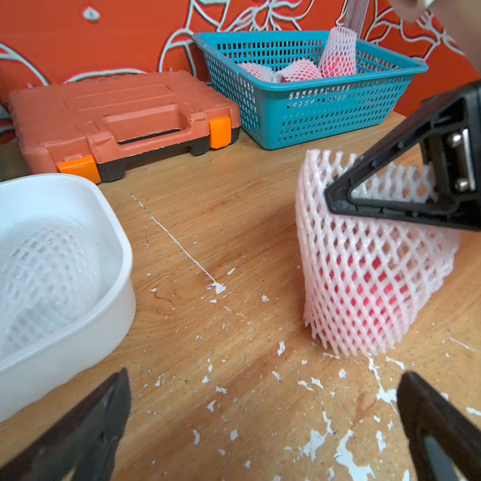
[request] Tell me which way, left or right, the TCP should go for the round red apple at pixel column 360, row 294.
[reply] right
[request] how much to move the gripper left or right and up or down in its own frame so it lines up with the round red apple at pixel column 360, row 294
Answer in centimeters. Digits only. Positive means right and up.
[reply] [6.2, -2.7]
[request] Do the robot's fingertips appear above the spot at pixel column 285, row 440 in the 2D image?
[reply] yes
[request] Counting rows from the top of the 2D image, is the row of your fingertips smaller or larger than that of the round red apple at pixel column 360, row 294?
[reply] larger
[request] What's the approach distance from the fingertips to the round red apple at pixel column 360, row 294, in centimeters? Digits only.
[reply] 8.0
